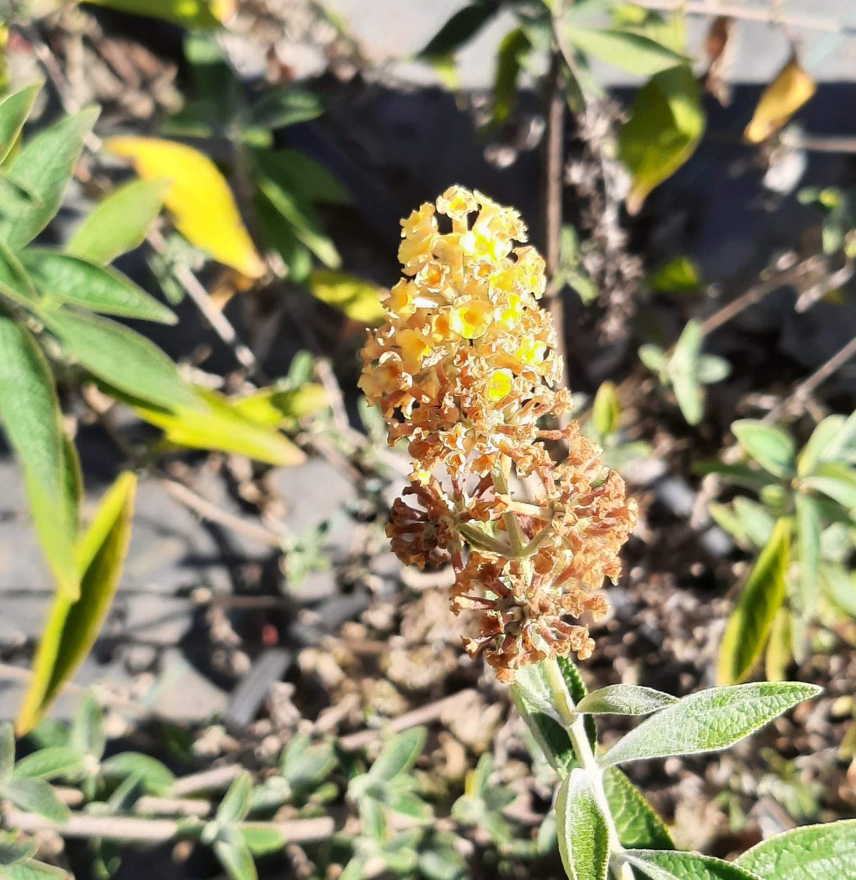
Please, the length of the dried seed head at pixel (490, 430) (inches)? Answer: 3.7 in
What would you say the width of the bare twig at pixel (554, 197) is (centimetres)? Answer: 0.5 cm
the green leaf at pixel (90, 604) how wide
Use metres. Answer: 0.014 m
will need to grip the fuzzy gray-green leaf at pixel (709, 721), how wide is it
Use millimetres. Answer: 12 mm
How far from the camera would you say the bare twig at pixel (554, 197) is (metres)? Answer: 0.391 m
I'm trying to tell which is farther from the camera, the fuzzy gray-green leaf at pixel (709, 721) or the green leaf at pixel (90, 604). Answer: the green leaf
